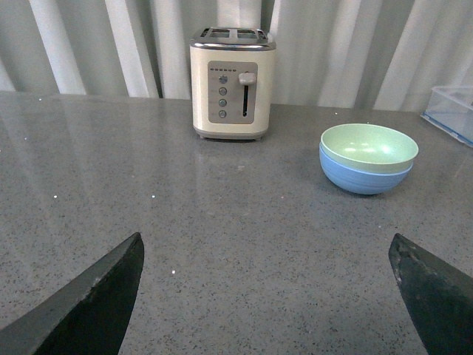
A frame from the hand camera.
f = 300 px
the blue bowl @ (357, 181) lateral offset from jaws (cm; positive means left) ... -16.2
fingers to the blue bowl forward along the gripper's pointing direction (cm) ... 28.2
